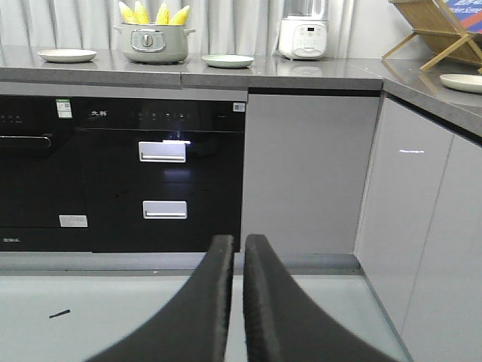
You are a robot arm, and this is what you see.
### What's the camera's distance to the sticker seen at (68,220), in m?
1.44 m.

### How far away from the viewer does the corn seen at (163,14) sit, in m?
1.46 m.

### Let me know the length of the pot. Report lengths in m.
0.23 m.

### Estimate the true distance between the white plate seen at (56,56) and the pot seen at (147,43). Report lengths in m.
0.31 m.

### I'd like to know the distance between the corn seen at (163,14) and the sticker seen at (68,220). Report lengths in m.
0.87 m.

